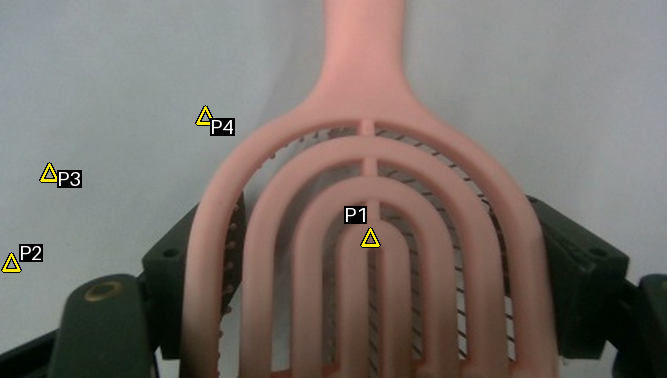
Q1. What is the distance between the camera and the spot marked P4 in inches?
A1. Relative to the camera, the spot marked P4 sits at a depth of 4.3 inches.

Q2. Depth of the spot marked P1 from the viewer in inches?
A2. The spot marked P1 sits 2.5 inches from the camera.

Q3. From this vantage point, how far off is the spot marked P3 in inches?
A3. The estimated depth of the spot marked P3 from the camera is 4.2 inches.

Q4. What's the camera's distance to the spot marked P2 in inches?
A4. By my estimate, the spot marked P2 is 4.1 inches from the camera.

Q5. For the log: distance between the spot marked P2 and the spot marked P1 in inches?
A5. The Euclidean distance from the spot marked P2 to the spot marked P1 measures 4.5 inches.

